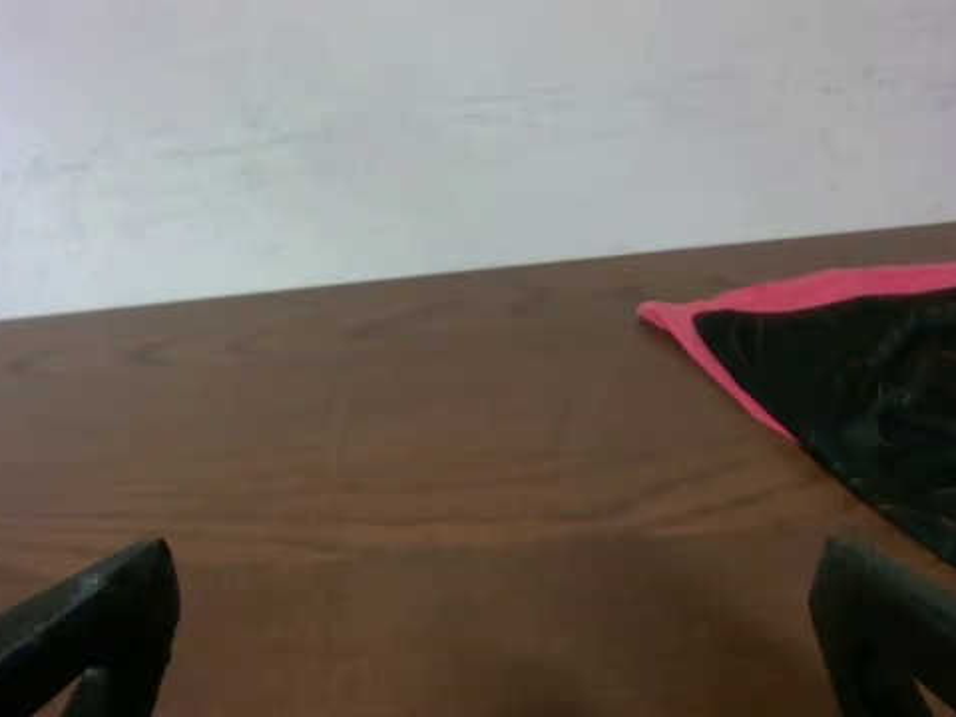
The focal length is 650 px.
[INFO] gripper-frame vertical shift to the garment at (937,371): Down 3.9 in
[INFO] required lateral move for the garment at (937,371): Right
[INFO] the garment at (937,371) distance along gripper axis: 11.0 in
